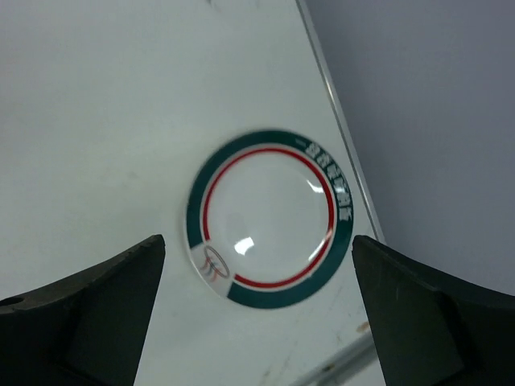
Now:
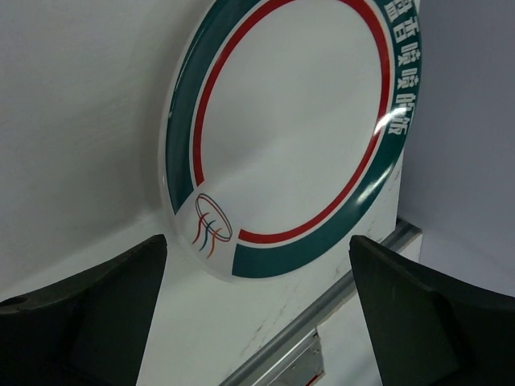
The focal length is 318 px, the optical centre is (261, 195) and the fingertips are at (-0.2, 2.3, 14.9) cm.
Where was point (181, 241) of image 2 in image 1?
[191, 264]
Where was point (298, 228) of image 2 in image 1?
[280, 282]
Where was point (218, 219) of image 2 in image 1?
[219, 263]
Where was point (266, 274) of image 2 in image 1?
[256, 306]
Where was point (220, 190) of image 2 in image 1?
[221, 246]
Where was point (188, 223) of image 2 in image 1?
[198, 257]
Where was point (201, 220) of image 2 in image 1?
[208, 259]
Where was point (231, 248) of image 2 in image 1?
[228, 282]
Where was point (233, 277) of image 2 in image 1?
[230, 303]
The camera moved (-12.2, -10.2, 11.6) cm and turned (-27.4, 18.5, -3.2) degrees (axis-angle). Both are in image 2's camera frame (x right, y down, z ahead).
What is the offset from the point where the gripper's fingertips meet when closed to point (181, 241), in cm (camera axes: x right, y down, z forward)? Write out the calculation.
Same point in image 1: (191, 264)
Lens distortion: small
Corrected for the turn = (191, 264) rotated by (27.4, -18.5, 3.2) degrees = (67, 98)
Disparity in y = 98 − 241 = -143 px
Pixels from centre = 98 − 195 = -97 px
Depth = (focal length × move down − pixels from centre × move ahead) / disparity = (318 × (-10.2) − (-97) × 11.6) / (-143) = (-3243.6 − (-1125.2)) / (-143) = -2118.4 / (-143) = 14.8 cm
Right of the camera = (x − centre x) × depth / focal length = (181 − 261) × 14.8 / 318 = -3.7 cm
Down from the camera = (y − centre y) × depth / focal length = (241 − 195) × 14.8 / 318 = 2.1 cm
Offset = (right, down, depth) − fingertips = (-3.7, 2.1, 14.8) − (-0.2, 2.3, 14.9) = (-3.5, -0.2, -0.1) cm
Is that point where the fingertips would close? maybe
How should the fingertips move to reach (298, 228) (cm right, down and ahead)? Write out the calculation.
Same point in image 1: (280, 282)
Lens distortion: small
Corrected for the turn = (280, 282) rotated by (27.4, -18.5, 3.2) degrees = (173, 124)
Disparity in x = 173 − 298 = -125 px
Pixels from centre = 173 − 261 = -88 px
Depth = (focal length × move right − pixels from centre × move ahead) / disparity = (318 × (-12.2) − (-88) × 11.6) / (-125) = (-3879.6 − (-1020.8)) / (-125) = -2858.8 / (-125) = 22.9 cm
Right of the camera = (x − centre x) × depth / focal length = (298 − 261) × 22.9 / 318 = 2.7 cm
Down from the camera = (y − centre y) × depth / focal length = (228 − 195) × 22.9 / 318 = 2.4 cm
Offset = (right, down, depth) − fingertips = (2.7, 2.4, 22.9) − (-0.2, 2.3, 14.9) = (2.9, 0.1, 8.0) cm
Is that point where the fingertips would close? no
